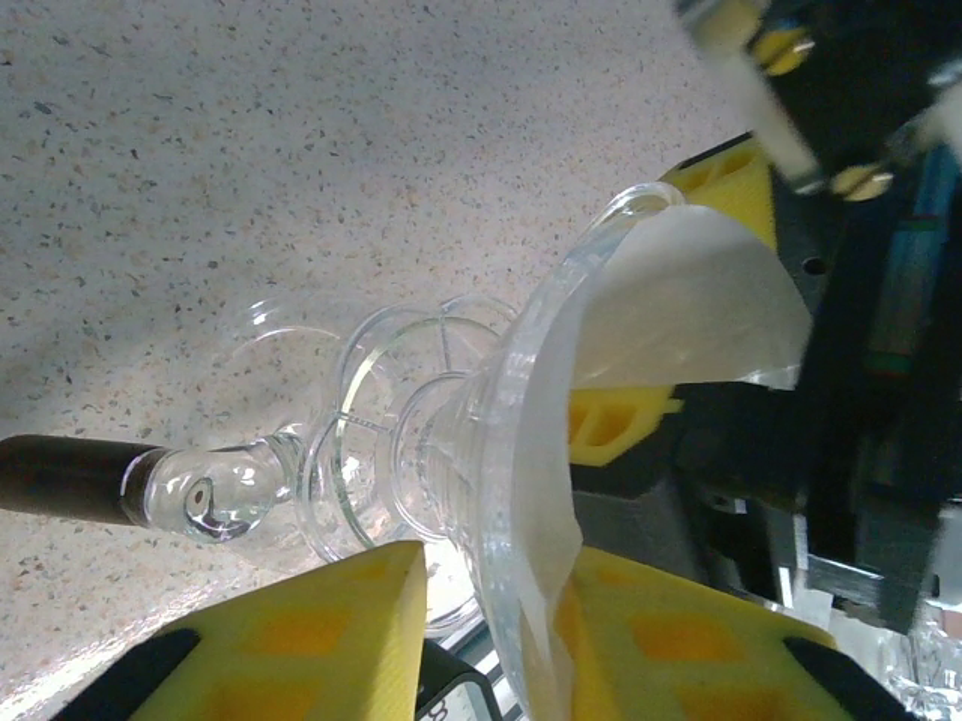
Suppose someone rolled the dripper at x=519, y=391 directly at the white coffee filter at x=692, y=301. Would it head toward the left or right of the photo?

right

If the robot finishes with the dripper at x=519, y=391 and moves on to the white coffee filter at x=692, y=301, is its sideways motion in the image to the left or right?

right

